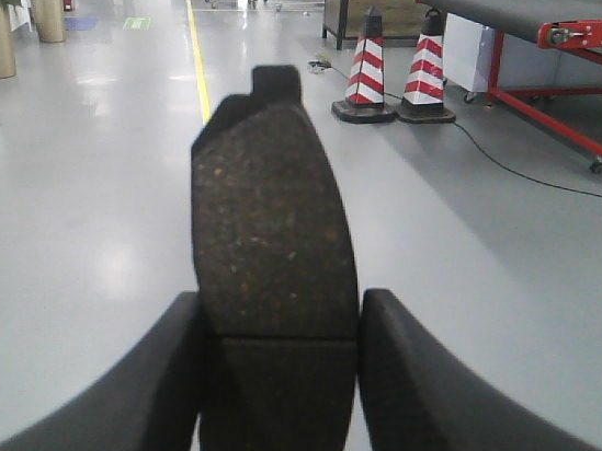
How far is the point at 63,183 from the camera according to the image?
95.45 inches

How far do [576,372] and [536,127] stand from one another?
6.886 ft

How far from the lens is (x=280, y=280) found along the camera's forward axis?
118 millimetres

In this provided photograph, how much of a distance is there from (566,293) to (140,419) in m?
2.006

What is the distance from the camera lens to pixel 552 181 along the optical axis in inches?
103.15

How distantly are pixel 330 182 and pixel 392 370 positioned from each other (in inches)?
1.73

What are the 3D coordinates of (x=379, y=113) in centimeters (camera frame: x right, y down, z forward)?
(48.5, -69.1, 329.9)

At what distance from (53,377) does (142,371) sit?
1554 millimetres

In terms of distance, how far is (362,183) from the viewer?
2.532 meters

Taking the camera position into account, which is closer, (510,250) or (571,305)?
(571,305)

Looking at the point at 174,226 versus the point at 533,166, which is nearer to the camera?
the point at 174,226

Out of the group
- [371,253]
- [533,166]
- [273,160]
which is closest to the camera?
[273,160]

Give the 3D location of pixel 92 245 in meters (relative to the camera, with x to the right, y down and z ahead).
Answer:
(-0.767, 0.075, 1.984)

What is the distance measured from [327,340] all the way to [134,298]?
1712mm

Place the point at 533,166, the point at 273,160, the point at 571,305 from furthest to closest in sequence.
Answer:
the point at 533,166, the point at 571,305, the point at 273,160

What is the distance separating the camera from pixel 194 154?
0.405 feet

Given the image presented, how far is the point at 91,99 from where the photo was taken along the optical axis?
3514 millimetres

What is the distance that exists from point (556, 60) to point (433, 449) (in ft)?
13.265

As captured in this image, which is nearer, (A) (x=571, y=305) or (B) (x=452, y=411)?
(B) (x=452, y=411)

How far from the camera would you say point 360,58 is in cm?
321.5

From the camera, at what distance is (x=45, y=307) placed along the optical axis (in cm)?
168.9

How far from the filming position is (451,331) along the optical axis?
166.8 cm

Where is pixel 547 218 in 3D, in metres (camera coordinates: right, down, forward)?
(1.031, -0.032, 2.308)
